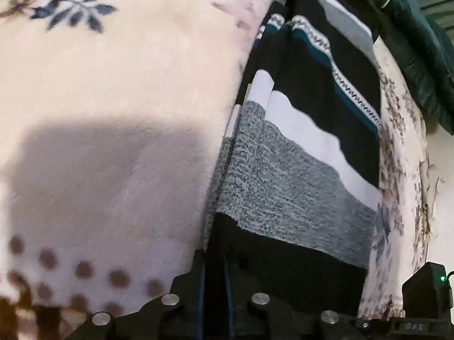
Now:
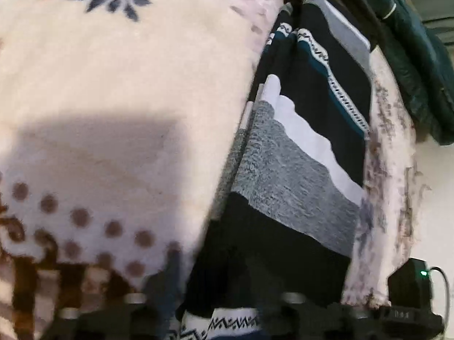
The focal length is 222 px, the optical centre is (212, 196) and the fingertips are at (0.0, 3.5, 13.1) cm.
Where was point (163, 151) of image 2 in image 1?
[134, 178]
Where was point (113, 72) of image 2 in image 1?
[74, 93]
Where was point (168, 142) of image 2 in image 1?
[139, 167]
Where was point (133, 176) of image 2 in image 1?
[101, 210]
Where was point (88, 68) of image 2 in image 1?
[48, 91]
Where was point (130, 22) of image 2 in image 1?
[93, 35]
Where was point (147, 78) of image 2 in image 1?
[112, 94]
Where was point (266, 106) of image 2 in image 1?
[252, 106]
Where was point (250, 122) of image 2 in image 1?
[236, 128]
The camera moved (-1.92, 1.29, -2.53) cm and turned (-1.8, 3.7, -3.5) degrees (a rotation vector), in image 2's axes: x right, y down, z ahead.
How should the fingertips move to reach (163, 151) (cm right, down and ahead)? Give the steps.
Same point in image 1: (134, 178)
Lens distortion: small
With the camera's turn undone = (134, 178) rotated by (1.8, -3.7, 3.5) degrees = (119, 165)
Parallax in x = 119 − 163 = -44 px
Pixels from centre = 119 − 212 = -93 px
Depth = (focal length × move right − pixels from centre × move ahead) ÷ parallax = (222 × (-1.92) − (-93) × (-2.53)) ÷ (-44) = (-426.24 − 235.29) ÷ (-44) = -661.53 ÷ (-44) = 15.0 cm
Right of the camera ≈ -3.4 cm
Down from the camera ≈ -3.2 cm
Offset = (right, down, depth) − fingertips = (-3.4, -3.2, 15.0) − (0.0, 3.5, 13.1) = (-3.4, -6.7, 1.9) cm
If I closed now, would that point be between the fingertips? no
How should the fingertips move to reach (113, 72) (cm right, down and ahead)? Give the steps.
Same point in image 1: (74, 93)
Lens distortion: too large to triangulate
Depth ≈ 12.3 cm
Right of the camera ≈ -6.7 cm
Down from the camera ≈ -8.5 cm
Offset = (right, down, depth) − fingertips = (-6.7, -8.5, 12.3) − (0.0, 3.5, 13.1) = (-6.7, -12.0, -0.8) cm
If I closed now, would that point be between the fingertips? no
